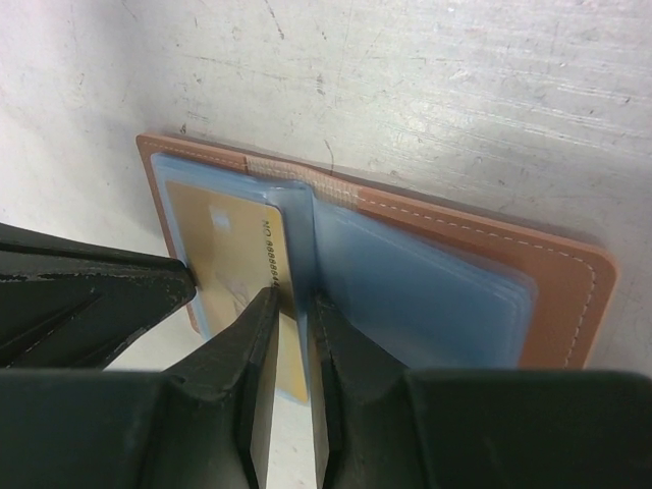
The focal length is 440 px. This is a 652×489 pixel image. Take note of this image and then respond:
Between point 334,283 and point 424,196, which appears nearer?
point 424,196

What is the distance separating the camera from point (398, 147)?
11.0cm

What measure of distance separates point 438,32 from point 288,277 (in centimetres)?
8.1

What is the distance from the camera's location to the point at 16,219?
35.4 cm

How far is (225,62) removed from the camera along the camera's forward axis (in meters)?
0.131

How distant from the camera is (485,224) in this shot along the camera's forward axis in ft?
0.334

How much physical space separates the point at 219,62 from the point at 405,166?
0.067 m

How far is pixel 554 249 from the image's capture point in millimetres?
95

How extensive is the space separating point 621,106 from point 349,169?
0.062 metres

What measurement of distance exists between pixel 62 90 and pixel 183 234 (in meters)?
0.104

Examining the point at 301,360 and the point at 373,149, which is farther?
the point at 301,360

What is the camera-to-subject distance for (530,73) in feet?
0.281

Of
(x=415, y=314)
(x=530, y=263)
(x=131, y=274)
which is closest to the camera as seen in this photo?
(x=530, y=263)

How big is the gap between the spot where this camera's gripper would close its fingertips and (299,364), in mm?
27

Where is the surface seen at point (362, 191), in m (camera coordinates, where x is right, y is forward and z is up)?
(0.009, 0.119, 0.014)

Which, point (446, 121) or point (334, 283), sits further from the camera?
point (334, 283)

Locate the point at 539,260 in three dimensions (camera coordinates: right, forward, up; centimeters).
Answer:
(4.6, 9.8, -0.3)

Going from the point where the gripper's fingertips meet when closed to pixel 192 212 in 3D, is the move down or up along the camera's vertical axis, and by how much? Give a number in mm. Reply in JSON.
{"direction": "up", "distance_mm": 30}

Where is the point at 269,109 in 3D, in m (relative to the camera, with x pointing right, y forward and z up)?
(-0.017, 0.129, 0.040)

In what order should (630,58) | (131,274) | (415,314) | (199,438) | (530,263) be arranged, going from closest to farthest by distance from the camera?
1. (199,438)
2. (630,58)
3. (530,263)
4. (415,314)
5. (131,274)

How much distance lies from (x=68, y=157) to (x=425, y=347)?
8.43 inches

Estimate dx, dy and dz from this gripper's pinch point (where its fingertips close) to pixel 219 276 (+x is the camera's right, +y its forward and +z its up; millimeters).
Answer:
(-29, 18, 6)

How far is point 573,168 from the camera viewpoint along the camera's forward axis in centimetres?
8.9

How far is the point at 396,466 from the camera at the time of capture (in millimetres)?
39

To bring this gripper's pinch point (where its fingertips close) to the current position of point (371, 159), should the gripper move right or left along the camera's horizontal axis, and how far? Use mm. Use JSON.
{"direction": "right", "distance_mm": 23}

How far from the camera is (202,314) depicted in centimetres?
19.0

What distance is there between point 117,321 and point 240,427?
11.8cm
